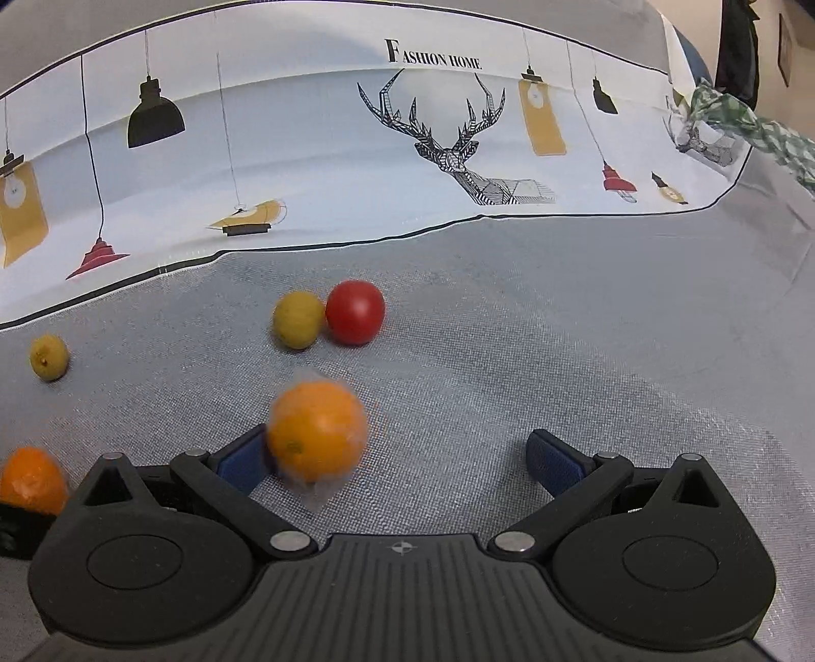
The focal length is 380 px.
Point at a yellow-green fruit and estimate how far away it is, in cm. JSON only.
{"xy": [298, 320], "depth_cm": 17.4}
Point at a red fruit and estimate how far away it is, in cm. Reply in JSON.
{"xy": [354, 312], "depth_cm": 17.6}
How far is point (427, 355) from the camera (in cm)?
17.8
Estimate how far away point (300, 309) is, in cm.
17.6
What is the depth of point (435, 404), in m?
0.156
